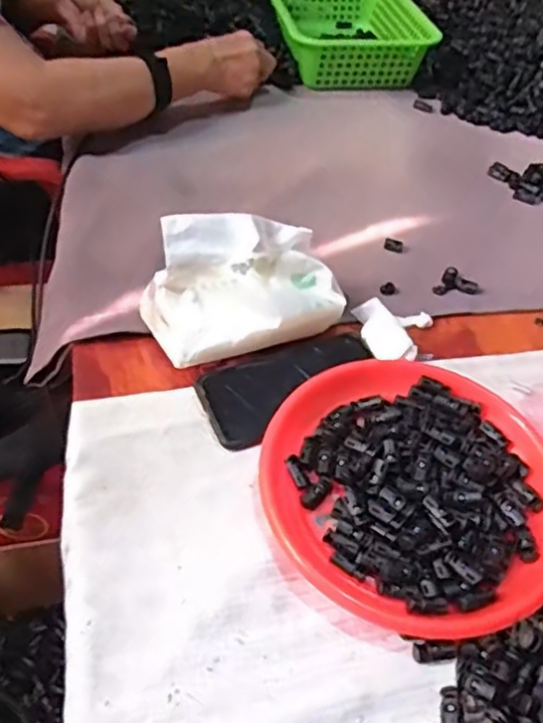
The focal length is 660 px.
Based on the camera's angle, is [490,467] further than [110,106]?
No

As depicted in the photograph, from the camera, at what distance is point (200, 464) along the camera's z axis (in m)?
0.506

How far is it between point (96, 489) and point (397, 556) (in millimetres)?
224

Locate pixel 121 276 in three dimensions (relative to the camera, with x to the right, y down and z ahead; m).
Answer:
(-0.148, -0.083, 0.651)

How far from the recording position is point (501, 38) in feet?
3.412

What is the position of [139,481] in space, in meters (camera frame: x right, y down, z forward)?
(-0.100, 0.091, 0.492)

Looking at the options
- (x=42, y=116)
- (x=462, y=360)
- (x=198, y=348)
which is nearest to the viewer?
(x=198, y=348)

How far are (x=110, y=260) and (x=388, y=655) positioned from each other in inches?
17.62

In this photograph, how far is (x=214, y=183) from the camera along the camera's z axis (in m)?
0.765

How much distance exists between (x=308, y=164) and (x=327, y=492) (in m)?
0.459

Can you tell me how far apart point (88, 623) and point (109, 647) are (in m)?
0.023

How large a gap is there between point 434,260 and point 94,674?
1.686ft

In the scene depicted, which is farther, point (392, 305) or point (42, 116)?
point (42, 116)

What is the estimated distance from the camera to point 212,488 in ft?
1.607

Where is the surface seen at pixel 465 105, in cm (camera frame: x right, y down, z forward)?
(27.3, -35.8, 93.8)

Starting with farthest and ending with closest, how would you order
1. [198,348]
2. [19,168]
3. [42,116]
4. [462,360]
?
[19,168] > [42,116] > [462,360] > [198,348]

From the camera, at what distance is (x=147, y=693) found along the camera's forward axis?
0.391 meters

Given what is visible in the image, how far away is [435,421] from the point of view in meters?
0.532

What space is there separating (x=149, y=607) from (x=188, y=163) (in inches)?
20.83

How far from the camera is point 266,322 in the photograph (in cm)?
55.6

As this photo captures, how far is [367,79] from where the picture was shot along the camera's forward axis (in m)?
0.957

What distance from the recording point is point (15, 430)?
28.91 inches
